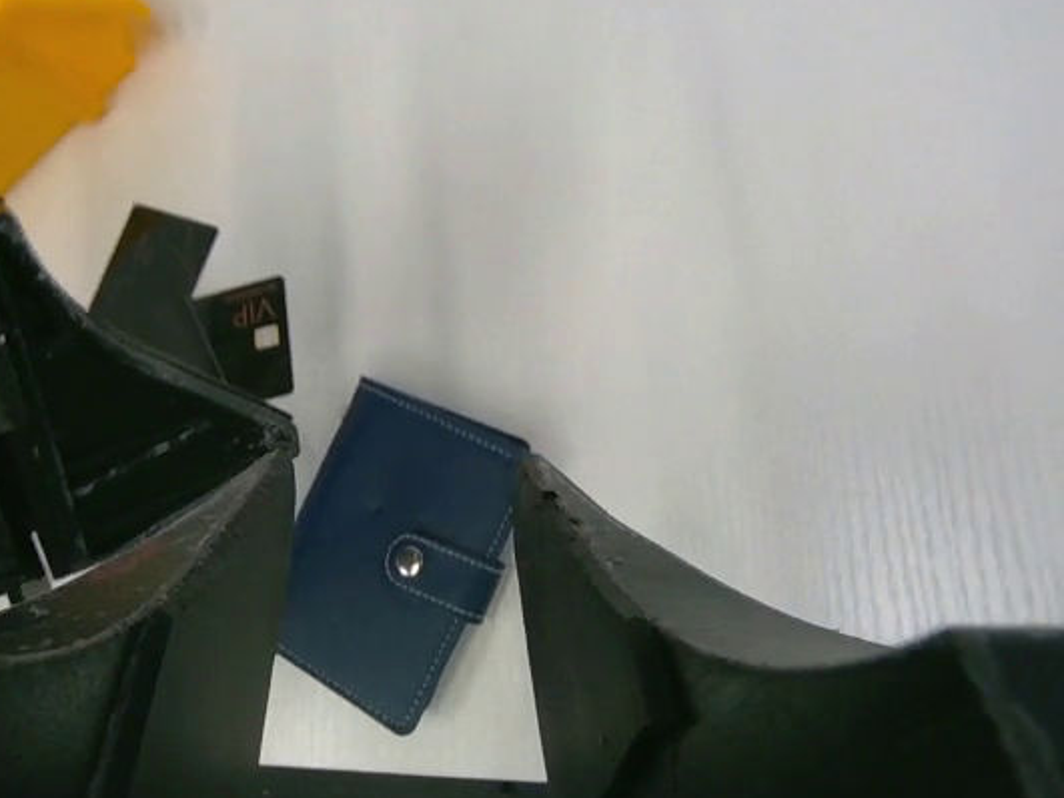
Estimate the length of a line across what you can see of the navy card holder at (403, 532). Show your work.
Actual size ≈ 10.4 cm
Opposite edges: (337, 691), (455, 415)
Apparent size = √((455 - 337)² + (691 - 415)²) = 300 px
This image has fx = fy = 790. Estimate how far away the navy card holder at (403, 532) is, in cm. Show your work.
Depth = focal length · actual size / apparent size = 790 · 10.4 / 300 = 27.4 cm
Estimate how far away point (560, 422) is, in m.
0.284
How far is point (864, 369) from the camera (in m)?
0.255
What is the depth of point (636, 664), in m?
0.071
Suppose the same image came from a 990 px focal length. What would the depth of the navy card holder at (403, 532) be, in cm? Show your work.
Depth = focal length · actual size / apparent size = 990 · 10.4 / 300 = 34.3 cm
